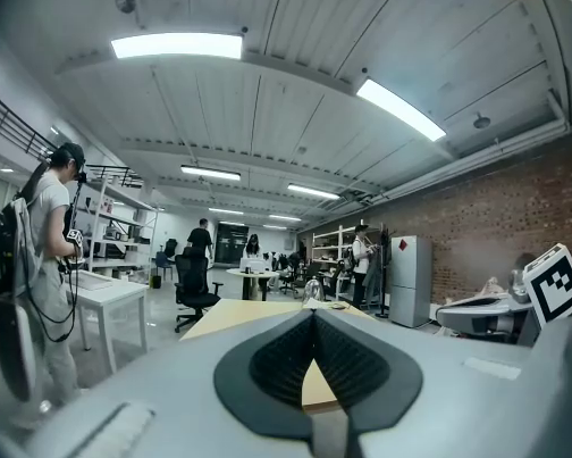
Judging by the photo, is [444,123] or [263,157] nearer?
[444,123]

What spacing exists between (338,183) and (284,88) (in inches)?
87.29

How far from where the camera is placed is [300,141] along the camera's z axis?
2.461m

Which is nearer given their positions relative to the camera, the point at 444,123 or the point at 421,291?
the point at 444,123

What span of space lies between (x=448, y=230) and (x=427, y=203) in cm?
66.7

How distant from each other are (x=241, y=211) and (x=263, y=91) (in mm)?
3729

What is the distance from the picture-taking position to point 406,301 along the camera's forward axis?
84.39 inches

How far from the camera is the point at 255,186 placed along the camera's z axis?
14.574ft

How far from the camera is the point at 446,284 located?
1.951 meters

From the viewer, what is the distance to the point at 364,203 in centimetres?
390.7

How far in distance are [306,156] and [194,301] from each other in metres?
2.815

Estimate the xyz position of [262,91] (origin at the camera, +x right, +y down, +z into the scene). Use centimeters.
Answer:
(-30.4, -153.6, 161.1)

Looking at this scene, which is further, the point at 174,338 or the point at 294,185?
the point at 294,185

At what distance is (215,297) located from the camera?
2.284 m

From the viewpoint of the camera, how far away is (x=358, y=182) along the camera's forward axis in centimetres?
344.3

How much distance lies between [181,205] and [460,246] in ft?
22.036

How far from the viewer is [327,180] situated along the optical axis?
129.79 inches

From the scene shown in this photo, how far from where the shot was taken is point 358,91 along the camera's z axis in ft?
3.669

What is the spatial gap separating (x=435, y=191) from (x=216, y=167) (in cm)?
436.3

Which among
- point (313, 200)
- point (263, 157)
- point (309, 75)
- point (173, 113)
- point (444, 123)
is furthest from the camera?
point (313, 200)

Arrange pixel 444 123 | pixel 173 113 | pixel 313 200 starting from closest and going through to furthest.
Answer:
1. pixel 444 123
2. pixel 173 113
3. pixel 313 200

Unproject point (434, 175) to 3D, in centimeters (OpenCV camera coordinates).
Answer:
(231.0, -85.1, 201.8)

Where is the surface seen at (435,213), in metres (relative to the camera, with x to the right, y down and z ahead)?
(2.606, -0.274, 2.316)
